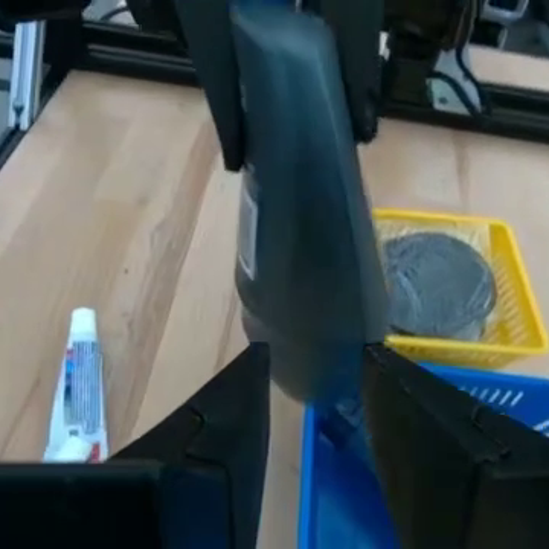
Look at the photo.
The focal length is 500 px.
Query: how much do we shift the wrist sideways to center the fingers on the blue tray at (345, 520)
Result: right 0.036 m
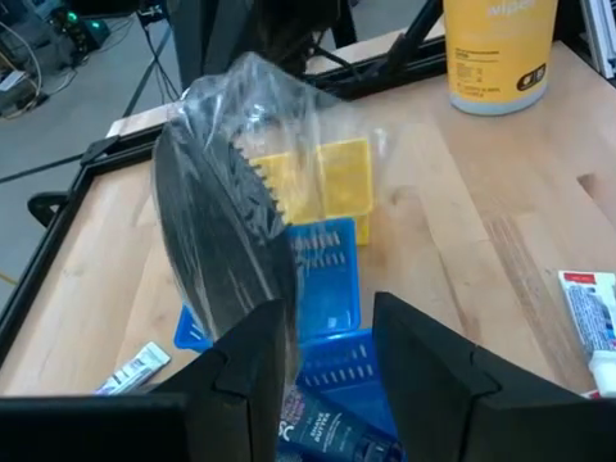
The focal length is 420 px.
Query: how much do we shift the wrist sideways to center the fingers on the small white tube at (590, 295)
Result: right 0.210 m
